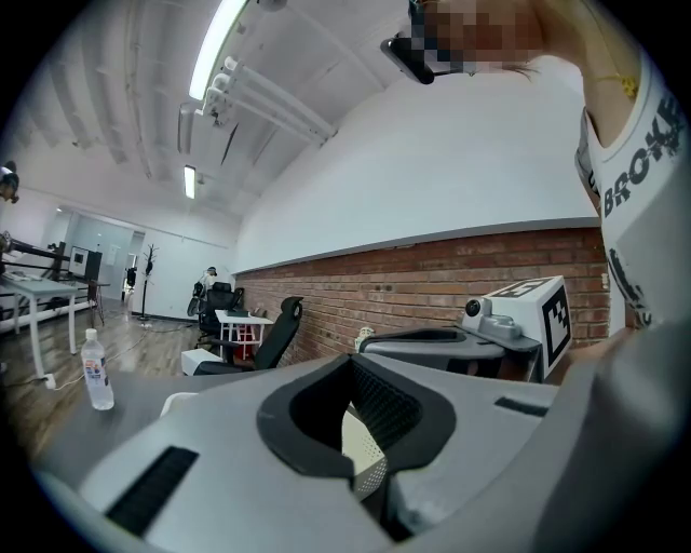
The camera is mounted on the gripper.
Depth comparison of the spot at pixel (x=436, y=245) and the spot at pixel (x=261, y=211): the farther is the spot at pixel (x=261, y=211).
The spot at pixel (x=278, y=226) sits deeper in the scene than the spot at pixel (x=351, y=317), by 2.8 feet.
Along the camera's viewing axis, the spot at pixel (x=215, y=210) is 12.1 feet out.
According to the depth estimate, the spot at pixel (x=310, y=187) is 5.0 feet from the camera.
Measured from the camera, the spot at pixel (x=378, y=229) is 2.8 feet away.
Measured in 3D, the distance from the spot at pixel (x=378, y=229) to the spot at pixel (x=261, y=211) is 8.9 feet.
